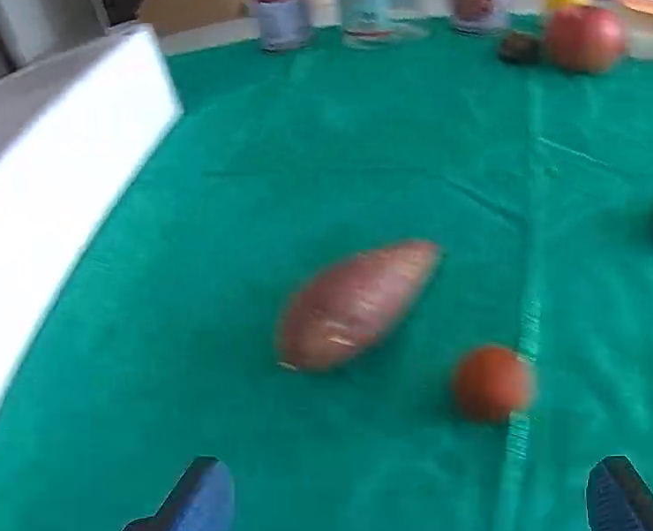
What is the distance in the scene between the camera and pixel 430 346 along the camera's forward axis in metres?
0.245

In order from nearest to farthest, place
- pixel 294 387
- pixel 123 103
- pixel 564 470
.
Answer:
pixel 564 470, pixel 294 387, pixel 123 103

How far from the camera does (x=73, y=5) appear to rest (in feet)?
11.900

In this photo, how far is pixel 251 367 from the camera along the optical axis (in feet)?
0.863

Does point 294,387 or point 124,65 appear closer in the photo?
point 294,387

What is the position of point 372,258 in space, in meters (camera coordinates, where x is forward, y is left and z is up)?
(0.249, -0.021, 0.003)

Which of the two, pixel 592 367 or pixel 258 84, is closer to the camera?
pixel 592 367

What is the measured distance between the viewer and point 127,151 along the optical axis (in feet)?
1.447

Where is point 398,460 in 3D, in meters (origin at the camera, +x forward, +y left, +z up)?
(0.207, -0.028, -0.078)

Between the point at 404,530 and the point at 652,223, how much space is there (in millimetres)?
216

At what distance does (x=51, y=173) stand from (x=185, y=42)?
250.7cm

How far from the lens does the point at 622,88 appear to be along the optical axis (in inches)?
14.99

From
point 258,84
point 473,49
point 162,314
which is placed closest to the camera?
point 162,314

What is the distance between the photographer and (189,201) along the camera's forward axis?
392mm

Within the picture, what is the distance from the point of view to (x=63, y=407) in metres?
0.276

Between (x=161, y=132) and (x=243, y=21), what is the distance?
2.381 m

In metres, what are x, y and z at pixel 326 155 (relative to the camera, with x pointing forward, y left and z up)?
(0.390, 0.001, 0.080)

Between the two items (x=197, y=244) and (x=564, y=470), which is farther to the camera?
(x=197, y=244)

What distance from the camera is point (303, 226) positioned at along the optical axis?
0.334 meters

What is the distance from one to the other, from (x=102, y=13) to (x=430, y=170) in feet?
11.854

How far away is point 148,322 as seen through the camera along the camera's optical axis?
30.7 centimetres

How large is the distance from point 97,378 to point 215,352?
0.076 meters

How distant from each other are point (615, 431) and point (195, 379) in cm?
19.8
